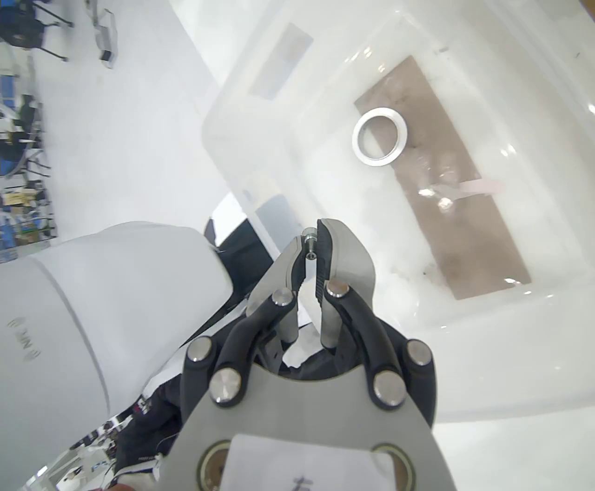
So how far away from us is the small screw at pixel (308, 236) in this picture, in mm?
Approximately 126 millimeters

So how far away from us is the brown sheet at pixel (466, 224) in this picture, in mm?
Approximately 195 millimeters

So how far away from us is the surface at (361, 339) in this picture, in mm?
Approximately 71 millimeters

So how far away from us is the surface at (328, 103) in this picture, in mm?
Approximately 226 millimeters

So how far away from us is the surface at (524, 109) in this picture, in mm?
Approximately 158 millimeters

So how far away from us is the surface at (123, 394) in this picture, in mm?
Approximately 221 millimeters

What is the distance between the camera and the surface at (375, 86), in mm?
Approximately 203 millimeters

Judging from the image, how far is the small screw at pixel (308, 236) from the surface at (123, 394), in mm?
Approximately 290 millimeters

